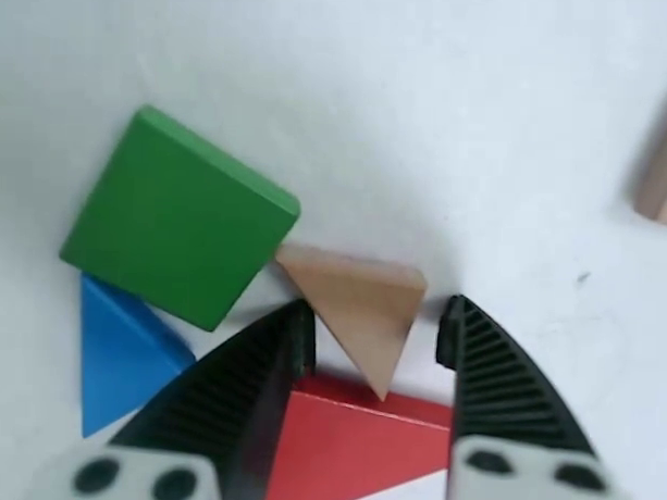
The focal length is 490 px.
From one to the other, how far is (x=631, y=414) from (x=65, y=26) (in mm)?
195

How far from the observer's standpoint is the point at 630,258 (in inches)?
5.36

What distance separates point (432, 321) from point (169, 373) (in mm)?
76

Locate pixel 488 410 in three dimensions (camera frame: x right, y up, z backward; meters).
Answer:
(0.028, -0.029, -0.089)

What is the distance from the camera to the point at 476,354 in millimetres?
105

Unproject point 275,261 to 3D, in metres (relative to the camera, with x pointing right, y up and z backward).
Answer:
(-0.014, -0.003, -0.123)

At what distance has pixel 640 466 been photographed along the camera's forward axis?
0.176 meters

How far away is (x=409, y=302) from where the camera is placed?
131 mm

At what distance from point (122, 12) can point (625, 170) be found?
0.407ft

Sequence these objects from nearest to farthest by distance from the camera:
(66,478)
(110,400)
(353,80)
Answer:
(66,478) → (353,80) → (110,400)

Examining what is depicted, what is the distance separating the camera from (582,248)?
134 millimetres

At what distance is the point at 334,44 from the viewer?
0.354ft

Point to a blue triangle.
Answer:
(120,351)

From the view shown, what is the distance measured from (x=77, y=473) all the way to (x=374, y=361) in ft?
0.265

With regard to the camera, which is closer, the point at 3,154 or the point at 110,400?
the point at 3,154

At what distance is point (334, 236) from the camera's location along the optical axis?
0.418ft

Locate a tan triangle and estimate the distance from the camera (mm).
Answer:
[358, 307], 130 mm

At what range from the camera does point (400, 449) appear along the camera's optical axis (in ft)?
0.523

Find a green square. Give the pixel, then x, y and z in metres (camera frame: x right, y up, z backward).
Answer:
(176, 234), at (-0.037, 0.004, -0.117)

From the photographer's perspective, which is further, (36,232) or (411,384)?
(411,384)
